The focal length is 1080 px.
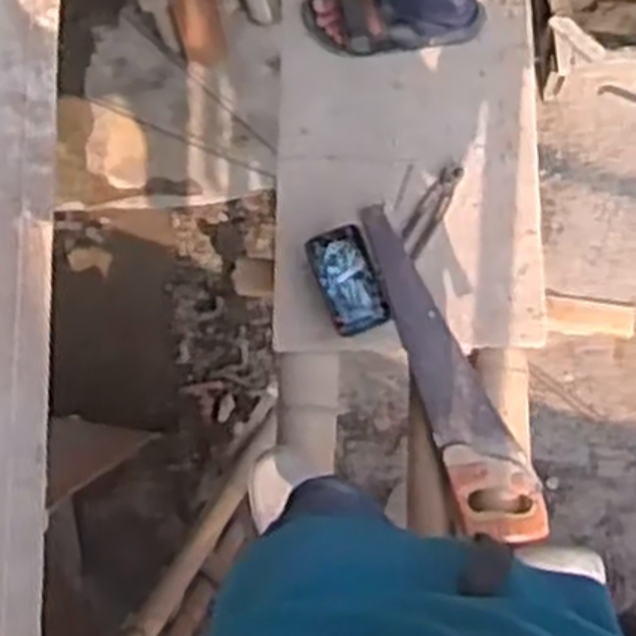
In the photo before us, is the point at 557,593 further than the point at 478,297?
No

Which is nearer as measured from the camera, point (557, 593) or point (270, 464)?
point (557, 593)

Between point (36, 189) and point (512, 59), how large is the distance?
0.906 meters

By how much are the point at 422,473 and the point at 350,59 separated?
1.912 ft

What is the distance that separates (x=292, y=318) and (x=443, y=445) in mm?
255

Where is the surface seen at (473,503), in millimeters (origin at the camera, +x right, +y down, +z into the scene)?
(199, 233, 1387)

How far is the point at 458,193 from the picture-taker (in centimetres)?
147.0

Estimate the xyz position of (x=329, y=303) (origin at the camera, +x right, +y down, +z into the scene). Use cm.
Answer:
(1.7, -2.1, 140.9)

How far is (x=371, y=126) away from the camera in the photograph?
4.900ft

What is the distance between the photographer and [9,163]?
0.807m

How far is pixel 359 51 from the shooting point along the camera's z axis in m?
1.506

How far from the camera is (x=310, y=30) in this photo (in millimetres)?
1517

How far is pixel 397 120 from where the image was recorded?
1.491 meters

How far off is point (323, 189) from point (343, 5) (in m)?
0.271

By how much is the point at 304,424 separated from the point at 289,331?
125 mm

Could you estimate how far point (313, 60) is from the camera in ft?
4.944

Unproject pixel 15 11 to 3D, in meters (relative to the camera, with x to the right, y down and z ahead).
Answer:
(-0.227, -0.232, 0.823)

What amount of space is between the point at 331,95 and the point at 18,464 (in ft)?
2.835

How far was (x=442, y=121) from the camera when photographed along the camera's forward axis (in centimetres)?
148.9

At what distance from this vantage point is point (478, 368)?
1439 mm
